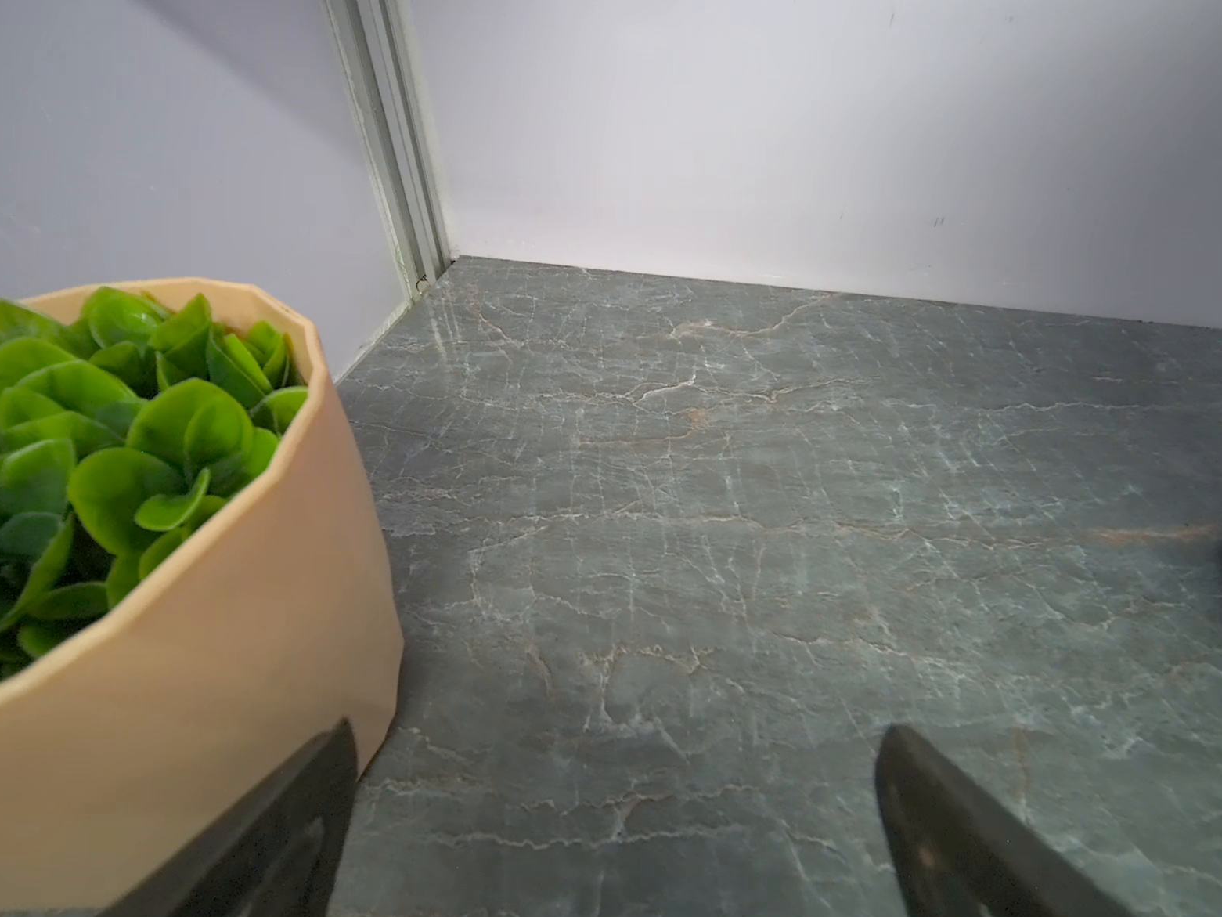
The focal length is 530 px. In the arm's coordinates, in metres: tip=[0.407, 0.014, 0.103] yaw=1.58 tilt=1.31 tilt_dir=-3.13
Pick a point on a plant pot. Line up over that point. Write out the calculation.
Plant pot: pixel (36, 797)
Spot straight below the gripper: (604, 897)
Error right in the image ~ -0.092 m
Error up in the image ~ -0.005 m (as if seen from straight overhead; perspective puts the point's pixel above the landing spot)
Image right, in the arm's axes = (cos(yaw), sin(yaw)) = (cos(1.58), sin(1.58)) = (-0.009, 1.000)
Image up, in the arm's axes = (-sin(yaw), cos(yaw)) = (-1.000, -0.009)
Move = error right * image right + error up * image up = -0.092 * (-0.009, 1.000) + (-0.005) * (-1.000, -0.009) = (0.006, -0.092) m
Target = tip + move = (0.407, 0.014) + (0.006, -0.092) = (0.413, -0.078) m
Length of the move = sqrt(0.006**2 + (-0.092)**2) = 0.092 m
Lined up before moving (within 0.02 m)? 0.092 >= 0.02, so no
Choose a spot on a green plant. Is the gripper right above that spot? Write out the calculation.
Green plant: pixel (41, 458)
Spot straight below the gripper: (604, 897)
Error right in the image ~ -0.111 m
Error up in the image ~ 0.044 m
Image right, in the arm's axes = (cos(yaw), sin(yaw)) = (cos(1.58), sin(1.58)) = (-0.009, 1.000)
Image up, in the arm's axes = (-sin(yaw), cos(yaw)) = (-1.000, -0.009)
Move = error right * image right + error up * image up = -0.111 * (-0.009, 1.000) + 0.044 * (-1.000, -0.009) = (-0.043, -0.111) m
Target = tip + move = (0.407, 0.014) + (-0.043, -0.111) = (0.364, -0.097) m
Length of the move = sqrt((-0.043)**2 + (-0.111)**2) = 0.119 m
Lined up (within 0.02 m)? 0.119 >= 0.02, so no
